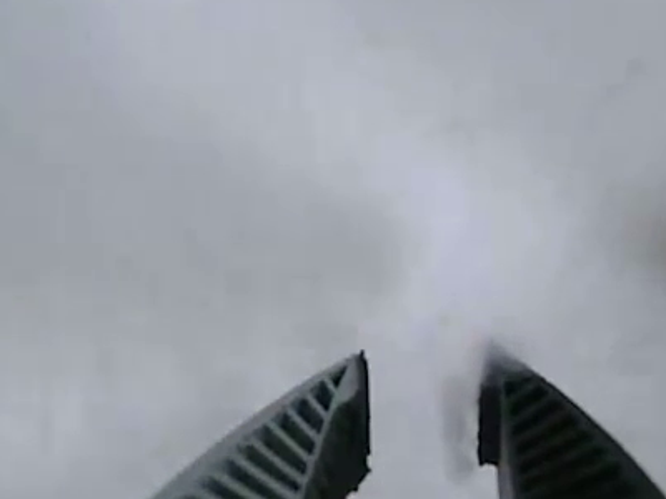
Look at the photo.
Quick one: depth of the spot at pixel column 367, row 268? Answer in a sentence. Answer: In camera coordinates, the spot at pixel column 367, row 268 has a depth of 158 millimetres.
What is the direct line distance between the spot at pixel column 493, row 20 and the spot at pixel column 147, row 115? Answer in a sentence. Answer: Measured point to point, the spot at pixel column 493, row 20 and the spot at pixel column 147, row 115 are 73 millimetres apart.
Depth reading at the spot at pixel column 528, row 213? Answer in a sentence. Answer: The picture puts the spot at pixel column 528, row 213 at a depth of 154 millimetres.
